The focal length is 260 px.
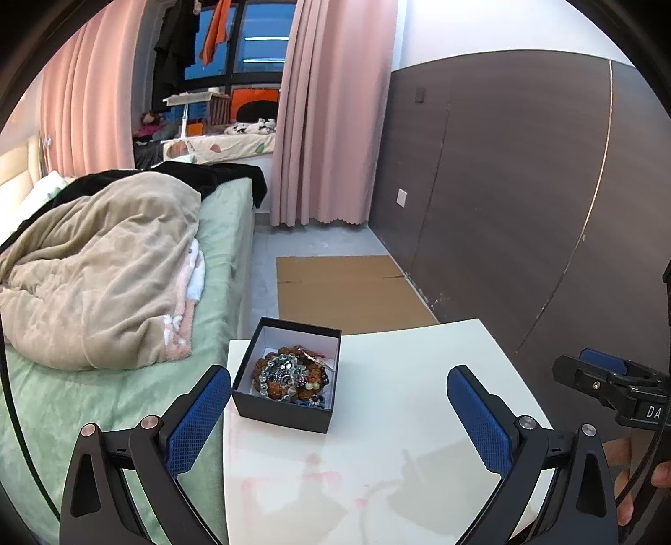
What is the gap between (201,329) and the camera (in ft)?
1.219

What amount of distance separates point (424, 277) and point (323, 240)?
2.377 feet

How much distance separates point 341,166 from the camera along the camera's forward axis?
1530 mm

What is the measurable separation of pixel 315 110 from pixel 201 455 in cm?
162.7

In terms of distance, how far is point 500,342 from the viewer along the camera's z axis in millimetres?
749

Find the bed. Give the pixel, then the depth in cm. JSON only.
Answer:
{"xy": [218, 235], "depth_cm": 63.8}

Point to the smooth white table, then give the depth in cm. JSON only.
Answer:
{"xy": [403, 403], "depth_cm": 30.5}

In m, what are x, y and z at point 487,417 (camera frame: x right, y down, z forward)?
(0.050, 0.042, 0.069)

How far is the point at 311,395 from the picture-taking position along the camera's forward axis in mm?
268

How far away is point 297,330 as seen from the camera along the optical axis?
327 mm

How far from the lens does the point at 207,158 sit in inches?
52.78

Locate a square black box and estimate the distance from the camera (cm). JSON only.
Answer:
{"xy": [289, 413], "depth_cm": 24.0}

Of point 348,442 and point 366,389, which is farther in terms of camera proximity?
point 366,389

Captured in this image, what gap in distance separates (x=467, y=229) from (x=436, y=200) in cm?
25.6

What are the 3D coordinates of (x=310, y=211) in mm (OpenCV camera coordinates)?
(-179, -541, 1689)

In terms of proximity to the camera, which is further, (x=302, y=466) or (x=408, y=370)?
(x=408, y=370)

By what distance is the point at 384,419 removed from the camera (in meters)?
0.284

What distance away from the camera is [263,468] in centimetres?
21.7

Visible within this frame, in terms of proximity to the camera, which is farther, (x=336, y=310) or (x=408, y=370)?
(x=336, y=310)

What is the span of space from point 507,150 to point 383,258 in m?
0.989
